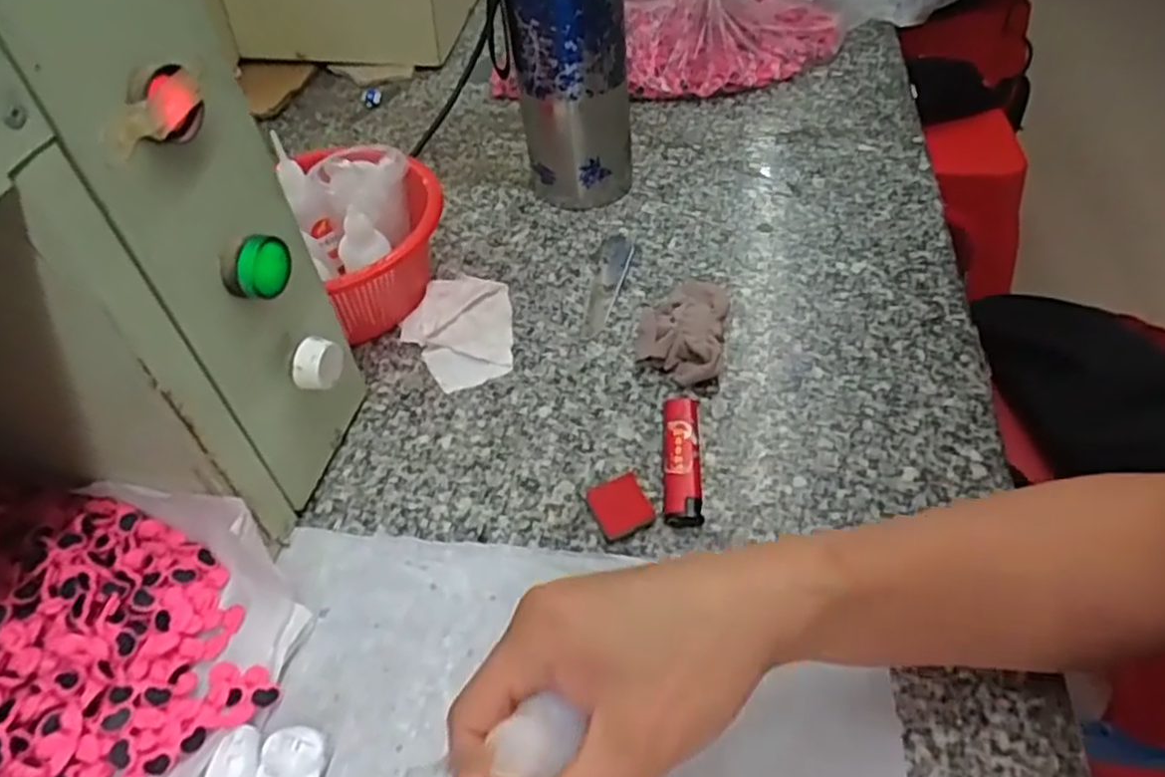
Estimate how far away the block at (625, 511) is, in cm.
39.1
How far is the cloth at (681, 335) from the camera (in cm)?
47.0
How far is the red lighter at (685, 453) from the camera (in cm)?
40.9
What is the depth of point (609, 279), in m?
0.52
